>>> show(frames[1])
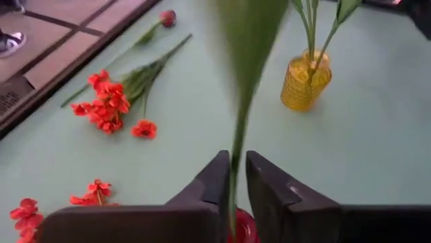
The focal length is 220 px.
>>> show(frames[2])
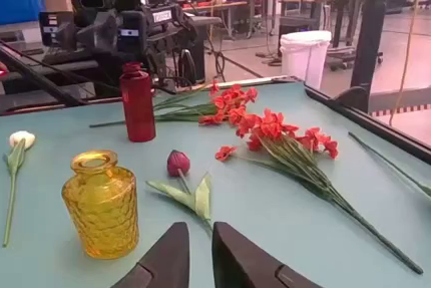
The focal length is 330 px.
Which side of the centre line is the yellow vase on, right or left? Left.
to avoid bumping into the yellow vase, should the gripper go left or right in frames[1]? Left.
